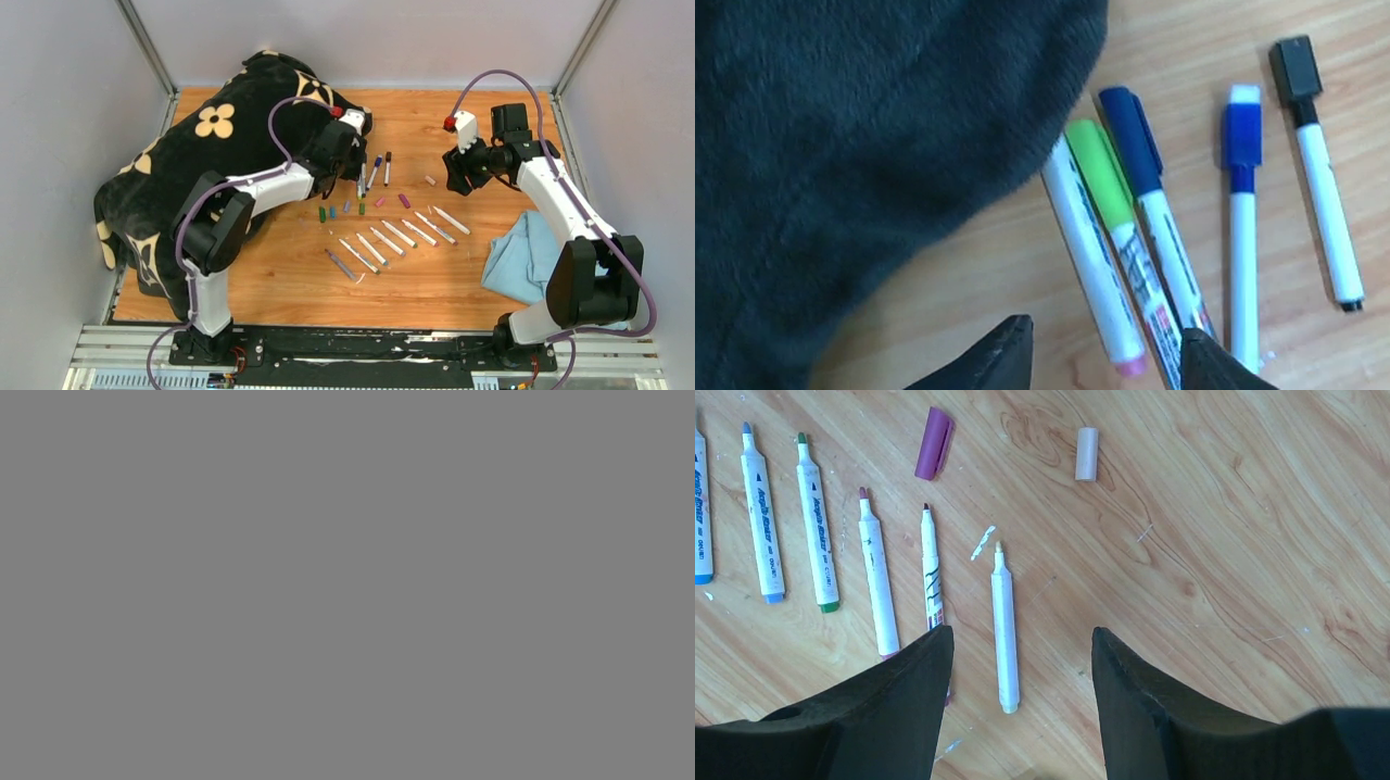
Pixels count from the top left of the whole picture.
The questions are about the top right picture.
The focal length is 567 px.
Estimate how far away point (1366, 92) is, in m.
0.22
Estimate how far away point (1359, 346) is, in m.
0.21
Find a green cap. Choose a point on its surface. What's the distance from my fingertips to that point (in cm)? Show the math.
Where the fingertips would meet: at (1103, 333), depth: about 14.9 cm
Green cap: at (1096, 154), depth: about 20.7 cm
Ahead = object depth - fingertip depth = 20.7 - 14.9 = 5.8 cm
Right of the fingertips: about -0.3 cm
Down from the fingertips: about -5.8 cm
Distance = sqrt(ahead^2 + right^2 + down^2) = sqrt(5.8^2 + (-0.3)^2 + (-5.8)^2) = 8.2 cm
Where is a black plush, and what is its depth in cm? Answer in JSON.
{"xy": [824, 100], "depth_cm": 11.3}
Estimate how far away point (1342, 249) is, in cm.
20.7
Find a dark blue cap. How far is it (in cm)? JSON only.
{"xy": [1128, 129], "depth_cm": 20.7}
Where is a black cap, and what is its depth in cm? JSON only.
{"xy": [1297, 66], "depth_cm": 20.7}
